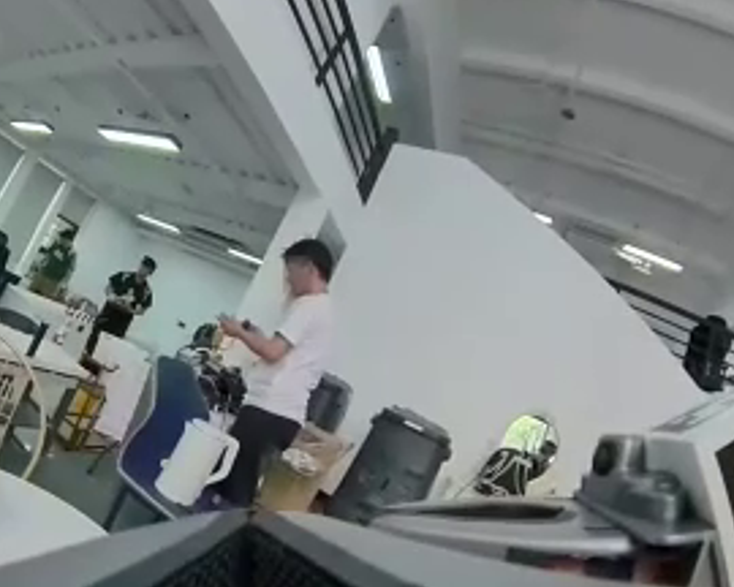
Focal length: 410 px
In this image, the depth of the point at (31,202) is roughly 4.12 metres.
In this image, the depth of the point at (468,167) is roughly 4.37 metres.
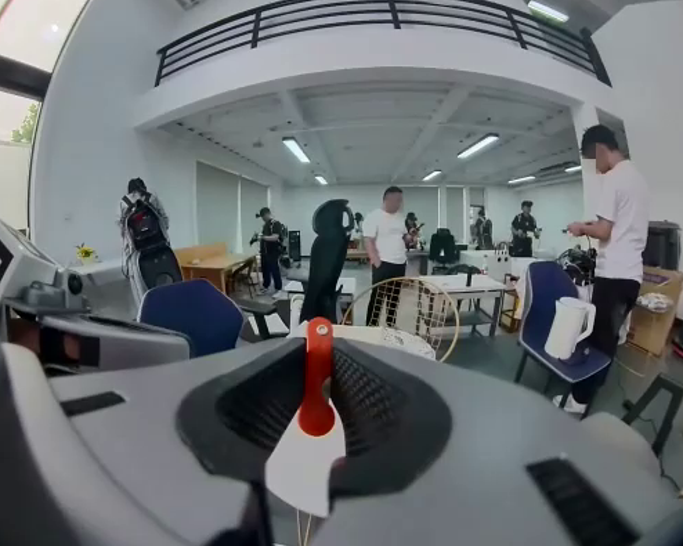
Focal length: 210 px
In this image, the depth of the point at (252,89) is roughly 1.37 metres.
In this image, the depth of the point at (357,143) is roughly 3.55 metres.
